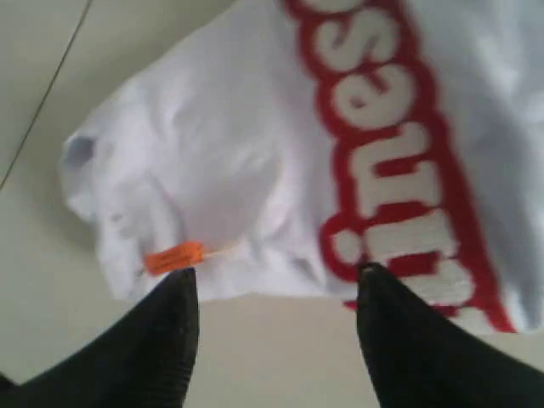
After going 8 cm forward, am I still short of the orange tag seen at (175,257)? yep
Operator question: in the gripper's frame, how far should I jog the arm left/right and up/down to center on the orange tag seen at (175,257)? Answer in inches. left 2.2, down 2.1
